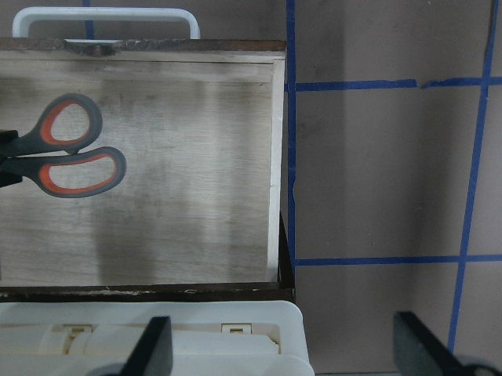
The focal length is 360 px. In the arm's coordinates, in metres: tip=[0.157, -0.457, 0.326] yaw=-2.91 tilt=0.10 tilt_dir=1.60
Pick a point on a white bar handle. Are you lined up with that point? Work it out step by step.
White bar handle: pixel (30, 15)
Where the gripper would land: (270, 215)
Gap right in the image ~ -0.209 m
Gap up in the image ~ 0.181 m
Image right, in the arm's axes = (cos(yaw), sin(yaw)) = (cos(-2.91), sin(-2.91)) = (-0.973, -0.230)
Image up, in the arm's axes = (-sin(yaw), cos(yaw)) = (0.230, -0.973)
Move = gap right * image right + gap up * image up = -0.209 * (-0.973, -0.230) + 0.181 * (0.230, -0.973) = (0.245, -0.128) m
Target = tip + move = (0.157, -0.457) + (0.245, -0.128) = (0.402, -0.585) m
Length of the move = sqrt(0.245**2 + (-0.128)**2) = 0.276 m
Lined up (within 0.02 m)? 0.276 >= 0.02, so no
